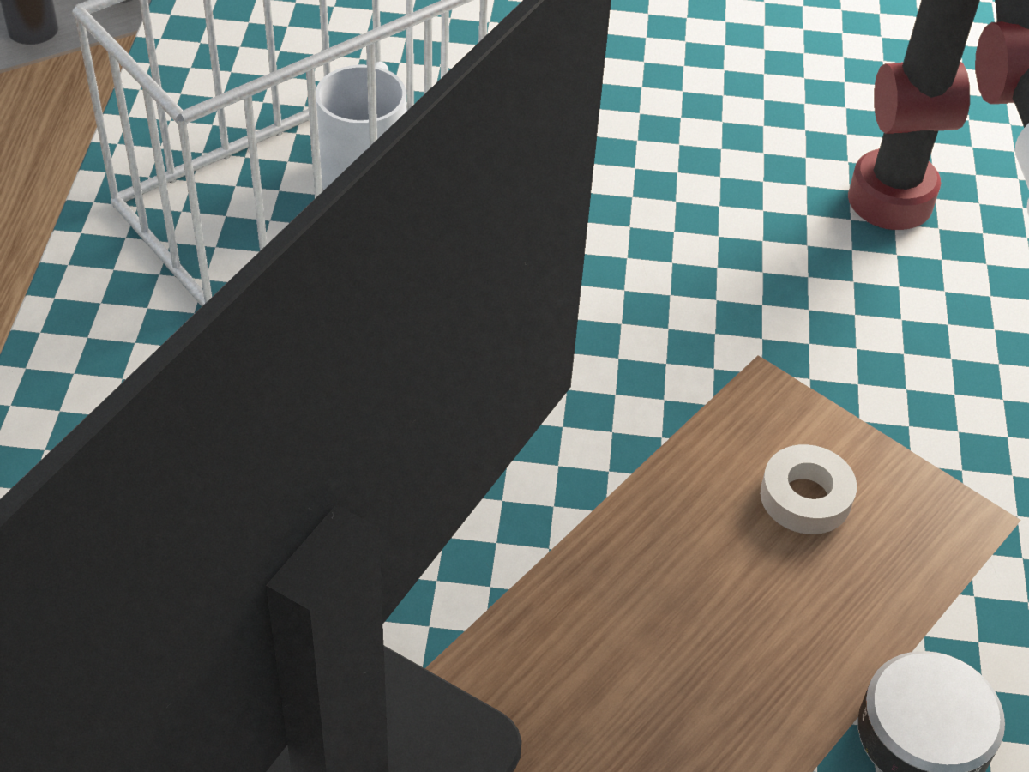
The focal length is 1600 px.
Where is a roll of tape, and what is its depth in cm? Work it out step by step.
Pixel: (803, 508)
Edges: (763, 477), (852, 501)
Size in the image = sqrt((852 - 763)^2 + (501 - 477)^2) = 92 px
Physical size ≈ 6.3 cm
Depth = focal length * physical size / size in the image = 1600 * 6.3 / 92 = 109.6 cm
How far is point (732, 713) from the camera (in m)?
1.019
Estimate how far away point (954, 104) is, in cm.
122.9
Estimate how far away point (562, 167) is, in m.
0.843
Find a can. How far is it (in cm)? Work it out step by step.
Pixel: (929, 716)
Edges: (859, 711), (1002, 711)
Size in the image = 1002 - 859 = 143 px
Physical size ≈ 8.7 cm
Depth = focal length * physical size / size in the image = 1600 * 8.7 / 143 = 97.3 cm
